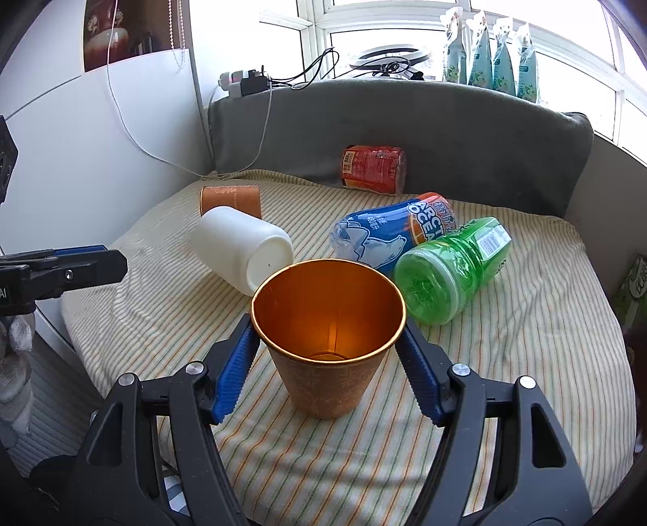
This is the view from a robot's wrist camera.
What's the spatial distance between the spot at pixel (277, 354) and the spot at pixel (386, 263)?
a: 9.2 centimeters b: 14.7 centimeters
b: 14.7 centimeters
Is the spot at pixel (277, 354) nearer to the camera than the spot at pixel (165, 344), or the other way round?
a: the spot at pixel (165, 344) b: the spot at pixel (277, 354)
b: the spot at pixel (277, 354)
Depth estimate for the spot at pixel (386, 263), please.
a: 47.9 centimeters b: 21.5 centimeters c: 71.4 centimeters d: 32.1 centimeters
b: 21.5 centimeters
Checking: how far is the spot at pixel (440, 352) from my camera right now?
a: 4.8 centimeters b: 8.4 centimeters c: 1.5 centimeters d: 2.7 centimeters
b: 8.4 centimeters
